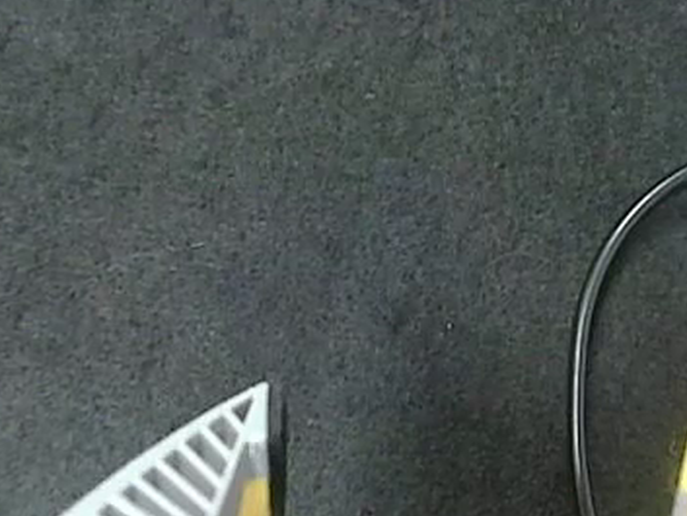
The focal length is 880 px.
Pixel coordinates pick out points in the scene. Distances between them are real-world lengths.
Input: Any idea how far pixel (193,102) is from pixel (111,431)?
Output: I get 65 mm.
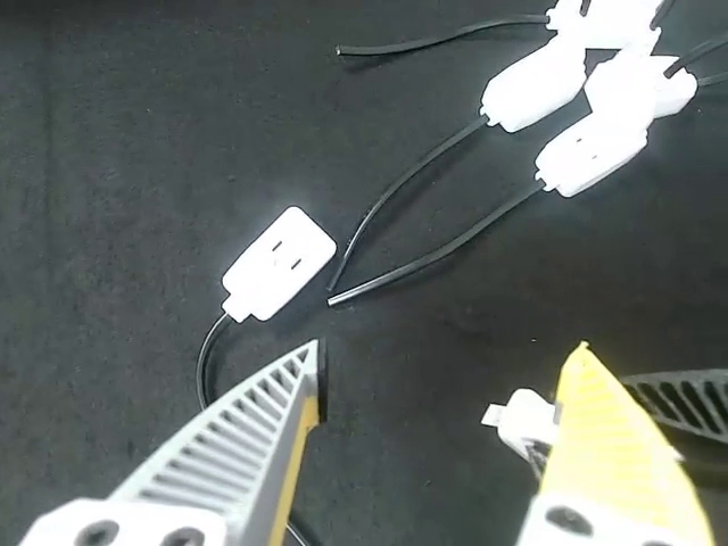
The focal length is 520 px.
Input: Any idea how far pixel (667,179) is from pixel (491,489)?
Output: I get 187 mm.
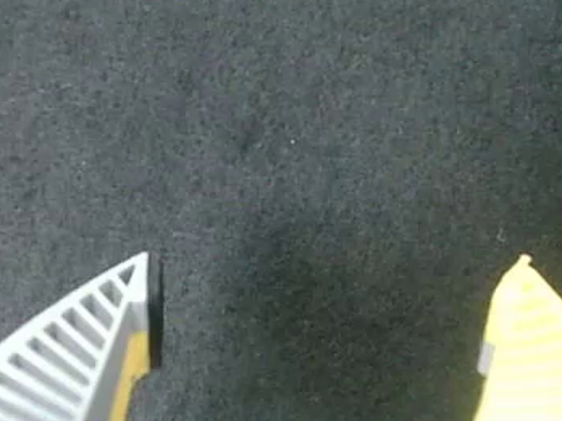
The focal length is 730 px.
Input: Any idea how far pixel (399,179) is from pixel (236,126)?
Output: I get 36 mm.
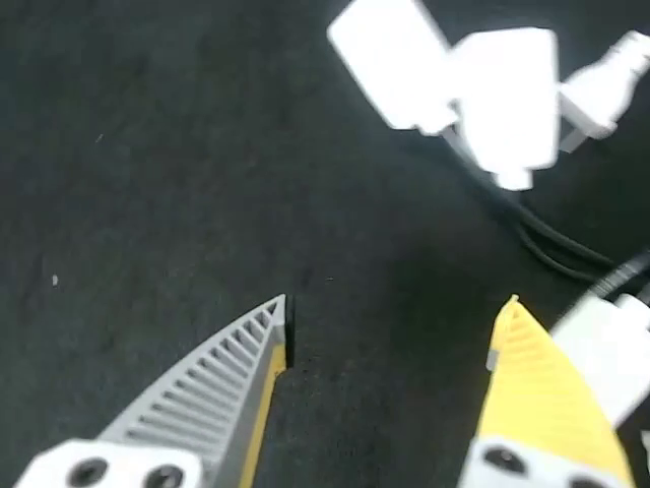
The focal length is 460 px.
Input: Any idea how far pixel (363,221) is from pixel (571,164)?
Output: I get 85 mm.
